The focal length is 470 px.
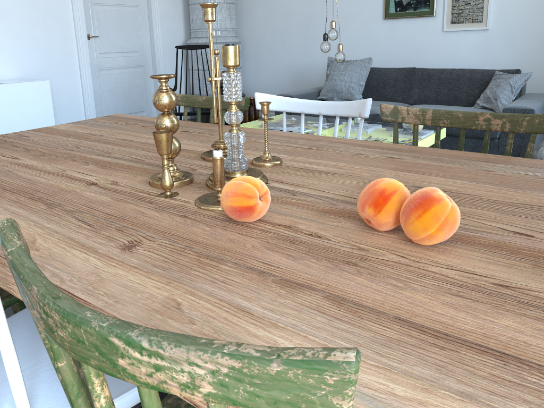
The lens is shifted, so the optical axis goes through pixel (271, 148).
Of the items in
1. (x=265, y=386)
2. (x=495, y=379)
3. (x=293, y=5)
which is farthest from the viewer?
(x=293, y=5)

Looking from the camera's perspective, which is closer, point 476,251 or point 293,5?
point 476,251

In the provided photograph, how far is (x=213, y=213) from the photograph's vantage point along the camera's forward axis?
0.87m

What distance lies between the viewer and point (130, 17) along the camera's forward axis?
5.63m

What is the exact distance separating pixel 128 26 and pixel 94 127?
4167 mm

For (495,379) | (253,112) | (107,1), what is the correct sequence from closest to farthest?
(495,379)
(107,1)
(253,112)

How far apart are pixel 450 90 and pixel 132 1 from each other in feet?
12.4

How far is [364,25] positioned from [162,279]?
5.06 meters

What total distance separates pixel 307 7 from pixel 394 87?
1.64 m

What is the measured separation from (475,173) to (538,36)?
156 inches

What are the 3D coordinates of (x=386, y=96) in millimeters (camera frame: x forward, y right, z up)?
(4826, 1181, 529)

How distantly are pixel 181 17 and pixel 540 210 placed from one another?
5.91 metres

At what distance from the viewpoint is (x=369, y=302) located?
1.84 ft

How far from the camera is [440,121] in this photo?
136 centimetres

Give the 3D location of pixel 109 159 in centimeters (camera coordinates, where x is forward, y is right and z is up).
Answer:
(132, -46, -3)

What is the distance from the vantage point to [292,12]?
5821 millimetres

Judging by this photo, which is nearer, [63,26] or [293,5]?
[63,26]

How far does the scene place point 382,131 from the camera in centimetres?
1019

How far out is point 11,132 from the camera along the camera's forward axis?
13.4 ft

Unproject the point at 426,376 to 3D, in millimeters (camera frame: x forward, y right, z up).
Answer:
(432, 143, -211)

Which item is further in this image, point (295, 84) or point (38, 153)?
point (295, 84)

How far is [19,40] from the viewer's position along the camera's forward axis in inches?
180

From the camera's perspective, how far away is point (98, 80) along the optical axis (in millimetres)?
5375
